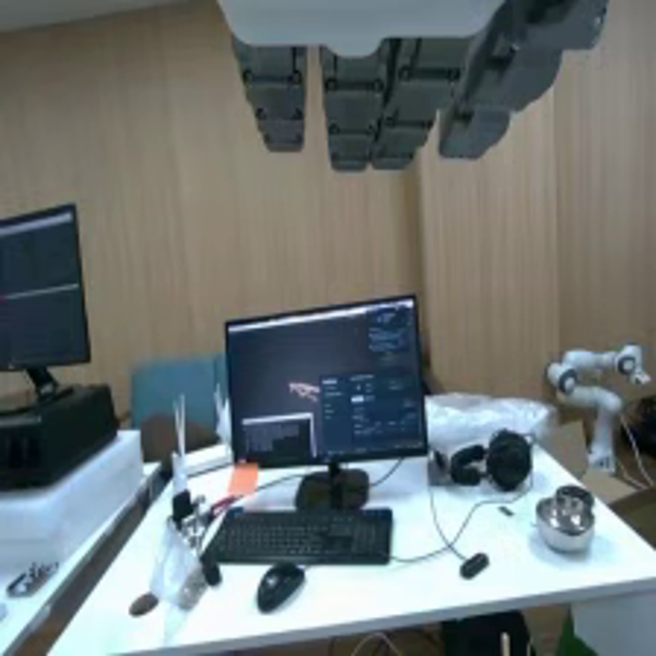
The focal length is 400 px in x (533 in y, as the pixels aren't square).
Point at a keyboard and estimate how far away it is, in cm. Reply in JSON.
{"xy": [276, 537], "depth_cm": 97.6}
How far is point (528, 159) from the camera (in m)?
2.459
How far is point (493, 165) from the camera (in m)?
2.457
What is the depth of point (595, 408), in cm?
254.7
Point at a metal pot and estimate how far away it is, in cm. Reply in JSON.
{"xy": [563, 522], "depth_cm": 83.8}
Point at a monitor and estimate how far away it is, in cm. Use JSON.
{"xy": [329, 385], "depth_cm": 111.0}
